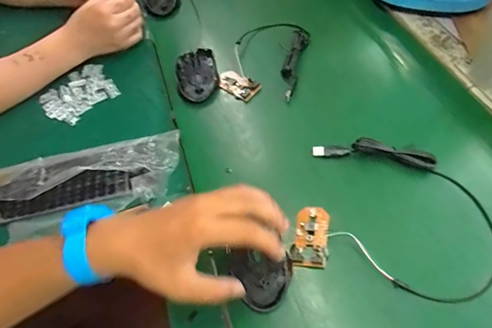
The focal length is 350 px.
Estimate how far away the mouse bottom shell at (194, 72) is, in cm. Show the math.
Endpoints: (198, 48), (198, 103)
Actual size ~ 8.7 cm
Size in pixels = 103 - 48 = 55 px
Distance = focal length * actual size / size in pixels = 350 * 8.7 / 55 = 55.4 cm
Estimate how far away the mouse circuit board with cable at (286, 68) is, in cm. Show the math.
Endpoints: (275, 23), (247, 102)
Actual size ~ 13.3 cm
Size in pixels = sqrt((275 - 247)**2 + (102 - 23)**2) = 84 px
Distance = focal length * actual size / size in pixels = 350 * 13.3 / 84 = 55.4 cm
